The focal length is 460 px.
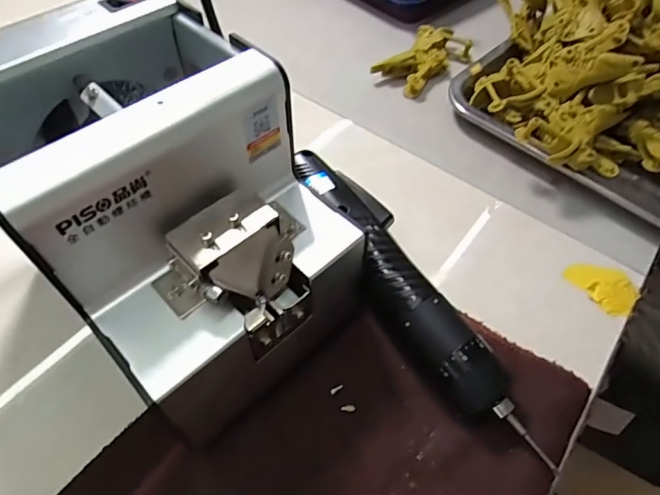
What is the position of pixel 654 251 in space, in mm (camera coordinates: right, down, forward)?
(235, 3, 331)

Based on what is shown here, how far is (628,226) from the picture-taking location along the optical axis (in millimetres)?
340

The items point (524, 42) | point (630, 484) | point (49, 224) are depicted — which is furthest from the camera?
point (630, 484)

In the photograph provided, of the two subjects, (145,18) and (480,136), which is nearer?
(145,18)

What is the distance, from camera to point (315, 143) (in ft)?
1.337

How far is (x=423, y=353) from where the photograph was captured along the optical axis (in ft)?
0.860

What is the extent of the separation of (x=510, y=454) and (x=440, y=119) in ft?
0.928

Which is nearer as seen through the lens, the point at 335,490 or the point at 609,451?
the point at 335,490

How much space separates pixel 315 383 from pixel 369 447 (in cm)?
4.5

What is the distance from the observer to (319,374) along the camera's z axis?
264 mm

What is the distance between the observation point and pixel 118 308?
20.4 cm

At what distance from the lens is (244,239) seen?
20.0 cm

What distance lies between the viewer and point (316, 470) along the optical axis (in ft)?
0.770

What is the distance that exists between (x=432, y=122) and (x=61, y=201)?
324mm

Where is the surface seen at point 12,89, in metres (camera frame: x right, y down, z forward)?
(-0.149, -0.074, 0.214)

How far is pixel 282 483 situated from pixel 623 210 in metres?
0.303

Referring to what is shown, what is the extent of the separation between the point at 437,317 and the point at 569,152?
0.171 metres

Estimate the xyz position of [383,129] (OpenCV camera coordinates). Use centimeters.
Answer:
(4.8, -10.5, 40.9)

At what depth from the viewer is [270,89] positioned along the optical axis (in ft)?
0.670

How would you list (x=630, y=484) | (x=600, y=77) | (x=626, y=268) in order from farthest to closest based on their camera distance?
(x=630, y=484) > (x=600, y=77) > (x=626, y=268)

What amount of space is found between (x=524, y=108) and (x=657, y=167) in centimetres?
10.8

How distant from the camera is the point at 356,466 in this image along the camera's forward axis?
23.6cm

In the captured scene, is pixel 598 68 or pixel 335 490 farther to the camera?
pixel 598 68
